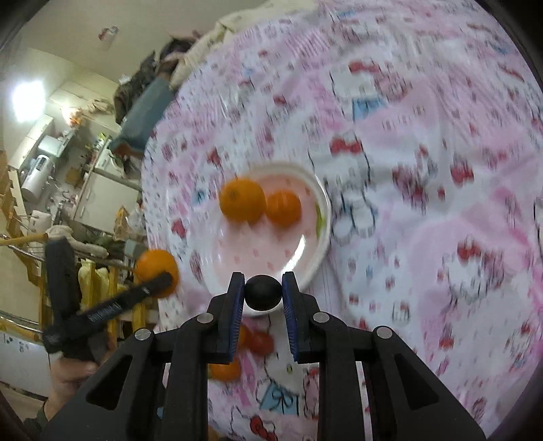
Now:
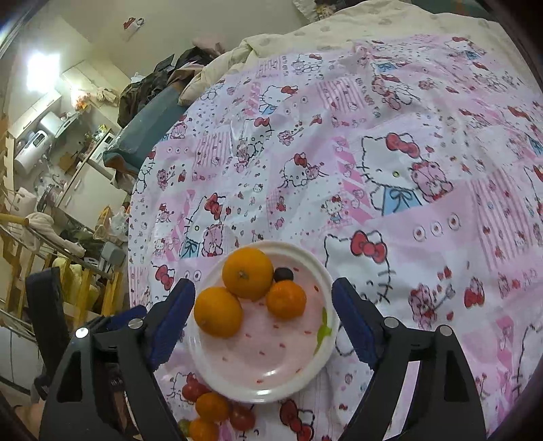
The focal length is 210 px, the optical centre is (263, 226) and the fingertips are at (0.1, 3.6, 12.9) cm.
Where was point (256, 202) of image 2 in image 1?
[249, 142]
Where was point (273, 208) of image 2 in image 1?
[263, 142]
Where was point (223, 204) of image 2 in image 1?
[222, 153]
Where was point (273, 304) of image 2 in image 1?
[269, 208]
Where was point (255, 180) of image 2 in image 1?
[245, 127]
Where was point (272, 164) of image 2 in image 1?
[257, 111]
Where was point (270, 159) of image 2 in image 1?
[256, 108]
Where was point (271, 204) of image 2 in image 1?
[261, 139]
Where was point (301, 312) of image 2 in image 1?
[298, 217]
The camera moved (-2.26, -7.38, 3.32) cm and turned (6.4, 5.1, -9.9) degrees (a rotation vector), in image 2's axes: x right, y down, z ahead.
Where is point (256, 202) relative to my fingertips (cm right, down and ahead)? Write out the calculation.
In image 1: (249, 142)
Lens distortion: too large to triangulate
Depth by eye ≈ 30.5 cm
Right of the camera = (x − centre x) × depth ÷ focal length = (256 − 263) × 30.5 ÷ 210 = -1.0 cm
Down from the camera = (y − centre y) × depth ÷ focal length = (202 − 226) × 30.5 ÷ 210 = -3.5 cm
Offset = (right, down, depth) − fingertips = (-1.0, -3.5, 30.5) − (0.1, 3.6, 12.9) = (-1.1, -7.1, 17.6) cm
Between the fingers? no
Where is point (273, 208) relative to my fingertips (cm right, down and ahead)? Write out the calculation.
In image 1: (263, 142)
Lens distortion: too large to triangulate
Depth by eye ≈ 29.2 cm
Right of the camera = (x − centre x) × depth ÷ focal length = (273 − 263) × 29.2 ÷ 210 = 1.4 cm
Down from the camera = (y − centre y) × depth ÷ focal length = (208 − 226) × 29.2 ÷ 210 = -2.5 cm
Offset = (right, down, depth) − fingertips = (1.4, -2.5, 29.2) − (0.1, 3.6, 12.9) = (1.3, -6.1, 16.3) cm
Between the fingers? no
